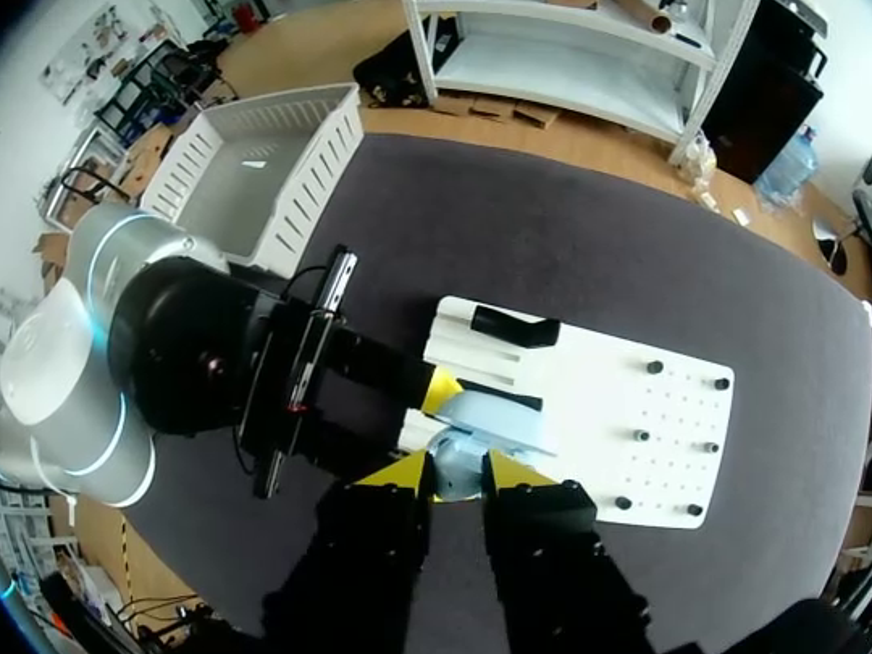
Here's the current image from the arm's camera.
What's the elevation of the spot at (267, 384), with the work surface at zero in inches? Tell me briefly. It's 6.2 inches up.
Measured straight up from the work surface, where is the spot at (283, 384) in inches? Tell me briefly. It's 6.2 inches up.
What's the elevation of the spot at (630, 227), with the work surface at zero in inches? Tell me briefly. It's 0.0 inches up.
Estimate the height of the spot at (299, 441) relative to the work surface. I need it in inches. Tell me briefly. It's 5.8 inches up.
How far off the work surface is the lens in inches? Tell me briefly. The camera is at 11.4 inches.
